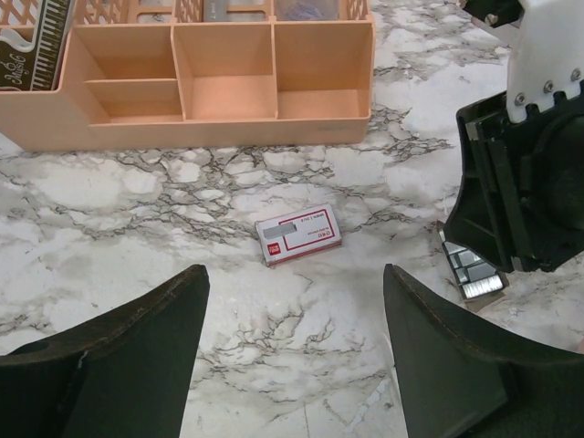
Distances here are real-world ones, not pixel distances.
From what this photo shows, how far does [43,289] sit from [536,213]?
37.2 centimetres

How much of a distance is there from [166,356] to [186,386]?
0.024m

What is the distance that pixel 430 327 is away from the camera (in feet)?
0.289

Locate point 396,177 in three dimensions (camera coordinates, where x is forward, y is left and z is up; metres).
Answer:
(0.371, -0.099, 0.039)

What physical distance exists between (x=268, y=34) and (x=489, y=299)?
0.960 feet

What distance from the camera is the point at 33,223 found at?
363 millimetres

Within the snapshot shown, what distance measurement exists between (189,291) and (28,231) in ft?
1.017

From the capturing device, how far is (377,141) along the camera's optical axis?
383mm

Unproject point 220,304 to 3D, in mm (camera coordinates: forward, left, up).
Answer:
(336, 60, -72)

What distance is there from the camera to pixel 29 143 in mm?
371

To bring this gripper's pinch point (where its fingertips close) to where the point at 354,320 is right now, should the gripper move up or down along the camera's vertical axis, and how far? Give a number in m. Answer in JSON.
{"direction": "down", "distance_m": 0.065}

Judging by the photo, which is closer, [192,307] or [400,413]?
[192,307]

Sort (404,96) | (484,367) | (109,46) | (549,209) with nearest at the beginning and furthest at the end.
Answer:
(484,367) < (549,209) < (109,46) < (404,96)

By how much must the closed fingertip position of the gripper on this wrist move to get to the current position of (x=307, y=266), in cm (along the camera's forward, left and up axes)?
(19.6, -1.3, -2.1)

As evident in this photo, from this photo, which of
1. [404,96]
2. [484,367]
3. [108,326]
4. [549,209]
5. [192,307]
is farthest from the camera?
[404,96]

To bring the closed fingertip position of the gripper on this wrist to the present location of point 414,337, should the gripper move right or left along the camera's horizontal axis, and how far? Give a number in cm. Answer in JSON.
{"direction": "right", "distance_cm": 3.1}

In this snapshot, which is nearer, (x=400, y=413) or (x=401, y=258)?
(x=400, y=413)

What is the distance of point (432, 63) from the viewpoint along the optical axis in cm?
41.3

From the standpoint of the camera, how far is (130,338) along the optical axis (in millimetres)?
86

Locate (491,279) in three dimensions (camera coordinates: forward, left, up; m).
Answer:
(0.329, -0.172, -0.052)

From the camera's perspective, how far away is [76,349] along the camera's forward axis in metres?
0.075

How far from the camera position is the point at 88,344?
0.077m

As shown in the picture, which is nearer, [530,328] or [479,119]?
[479,119]

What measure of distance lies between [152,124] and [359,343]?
0.839 ft

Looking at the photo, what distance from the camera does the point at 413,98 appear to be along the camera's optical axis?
0.399 metres

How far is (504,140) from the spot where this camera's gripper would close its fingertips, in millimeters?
126

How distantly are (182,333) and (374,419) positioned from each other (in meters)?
0.243
